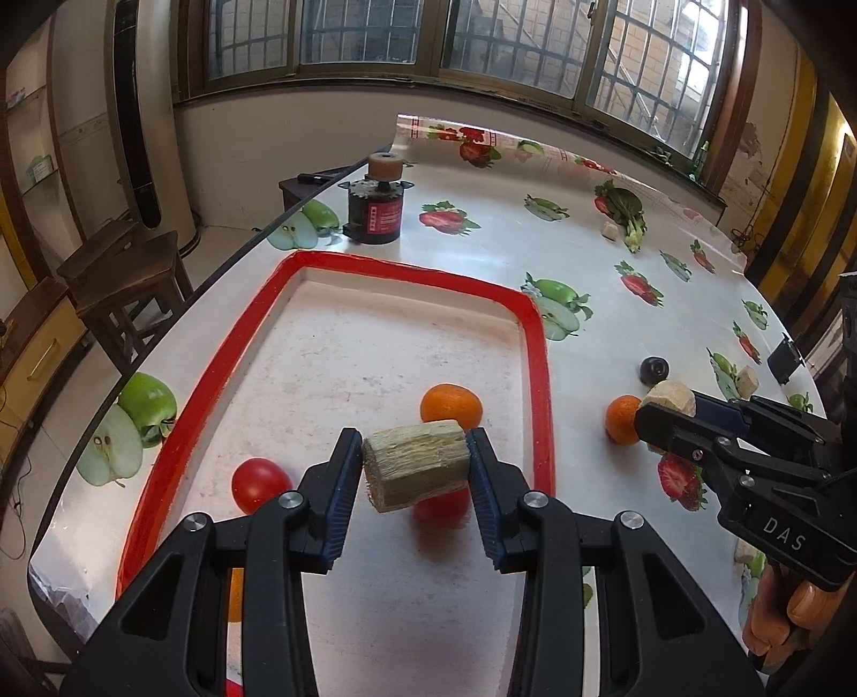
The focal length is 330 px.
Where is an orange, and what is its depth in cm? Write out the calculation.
Position in the image: (444, 400)
Opposite edges: (422, 399), (482, 411)
Size in pixels = √((482 − 422)² + (411 − 399)²) = 61 px
Real size ≈ 3.5 cm
Distance from the camera = focal length × real size ÷ size in pixels = 330 × 3.5 ÷ 61 = 18.9 cm
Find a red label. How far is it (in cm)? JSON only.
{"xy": [385, 216], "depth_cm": 30.6}
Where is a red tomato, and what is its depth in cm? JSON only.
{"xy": [257, 480], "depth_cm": 13.8}
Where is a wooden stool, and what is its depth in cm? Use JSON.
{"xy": [147, 272], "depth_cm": 70.1}
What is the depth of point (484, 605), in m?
0.131
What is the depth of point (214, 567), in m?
0.058
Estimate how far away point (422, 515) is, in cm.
15.0
